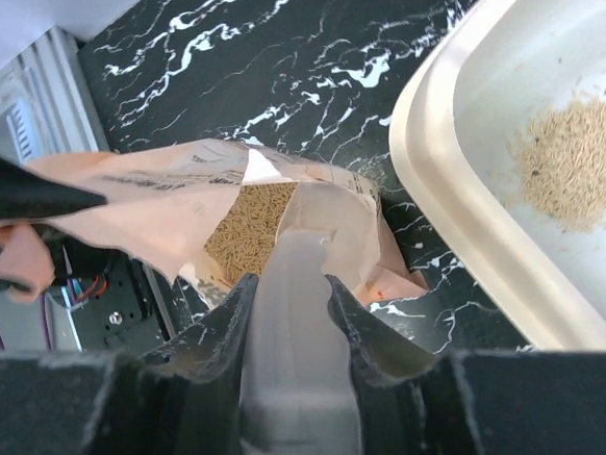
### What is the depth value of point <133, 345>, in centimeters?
It's 47.7 centimeters away.

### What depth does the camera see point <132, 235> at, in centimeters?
Its depth is about 18.4 centimeters.

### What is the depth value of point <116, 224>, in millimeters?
It's roughly 184 millimeters from the lens.

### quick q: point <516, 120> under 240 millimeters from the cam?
no

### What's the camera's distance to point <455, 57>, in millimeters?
Maybe 230 millimeters.

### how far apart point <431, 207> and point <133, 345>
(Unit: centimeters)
Estimated: 37.8 centimeters.

